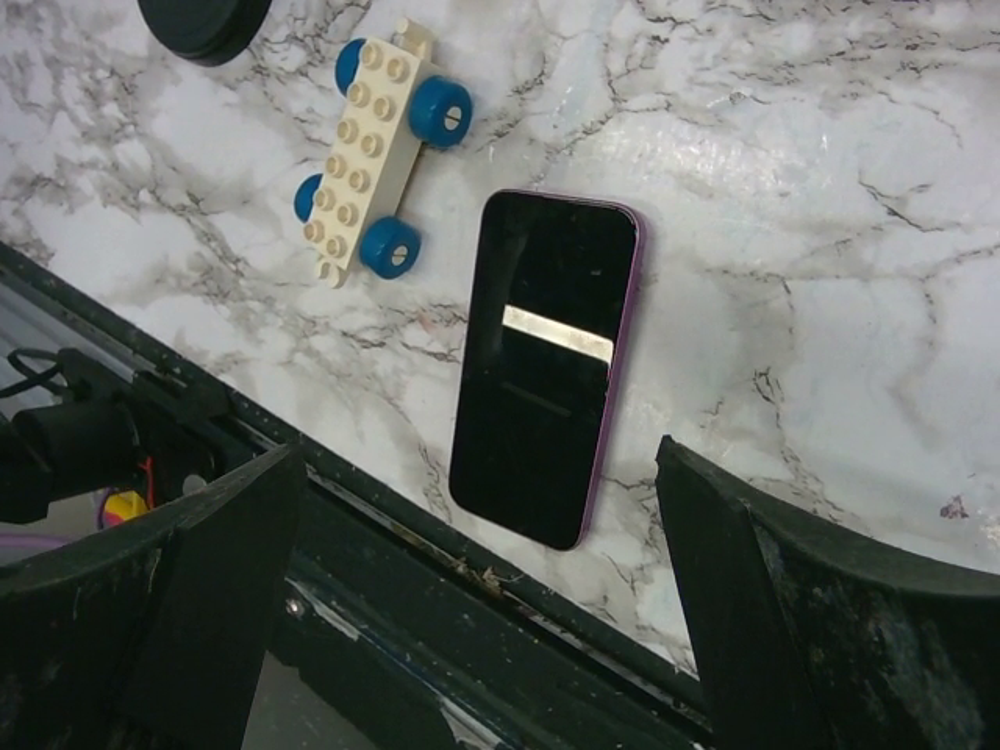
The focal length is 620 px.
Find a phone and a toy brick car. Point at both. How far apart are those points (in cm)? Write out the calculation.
Phone: at (557, 258), depth ≈ 24.5 cm
Toy brick car: at (403, 105), depth ≈ 25.1 cm
Difference in the image plane ≈ 9.0 cm
Depth difference = 25.1 - 24.5 = 0.6 cm
Straight-line distance = √(difference in the image plane² + depth difference²) = √(9.0² + 0.6²) = 9.0 cm
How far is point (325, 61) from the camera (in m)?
0.305
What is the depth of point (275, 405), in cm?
35.9
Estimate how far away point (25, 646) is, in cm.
6.4
